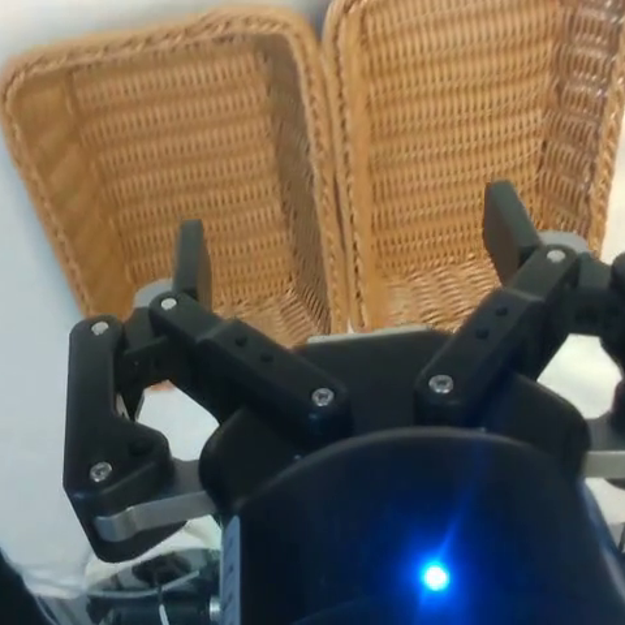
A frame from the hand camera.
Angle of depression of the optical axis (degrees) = 47
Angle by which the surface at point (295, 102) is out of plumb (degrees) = 21
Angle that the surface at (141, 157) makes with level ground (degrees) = 1
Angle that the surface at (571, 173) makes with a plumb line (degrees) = 26
